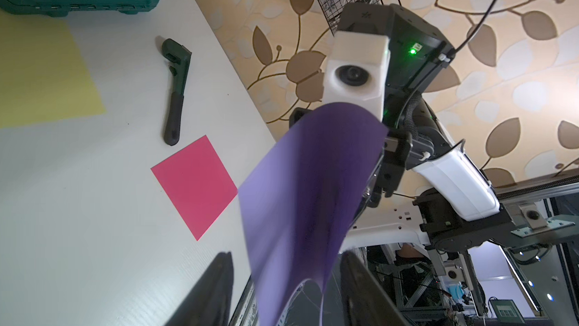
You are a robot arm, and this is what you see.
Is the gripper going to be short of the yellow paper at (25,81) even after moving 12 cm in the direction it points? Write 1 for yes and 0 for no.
1

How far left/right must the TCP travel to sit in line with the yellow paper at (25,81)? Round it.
Left 33 cm

